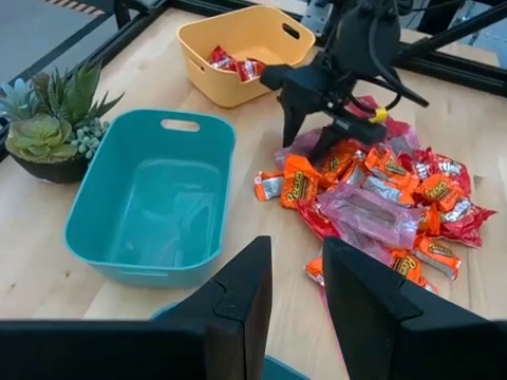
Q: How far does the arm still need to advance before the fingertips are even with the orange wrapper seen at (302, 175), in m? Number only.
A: 0.321
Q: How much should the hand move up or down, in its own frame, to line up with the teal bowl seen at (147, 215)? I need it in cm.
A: down 11.1
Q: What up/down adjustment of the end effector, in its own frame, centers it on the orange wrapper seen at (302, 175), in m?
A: down 0.073
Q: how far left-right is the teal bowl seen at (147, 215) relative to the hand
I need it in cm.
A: left 16.1
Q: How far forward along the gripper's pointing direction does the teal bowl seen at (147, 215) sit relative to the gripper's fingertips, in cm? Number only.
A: 28.1
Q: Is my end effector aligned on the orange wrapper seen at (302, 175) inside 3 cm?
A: Nope
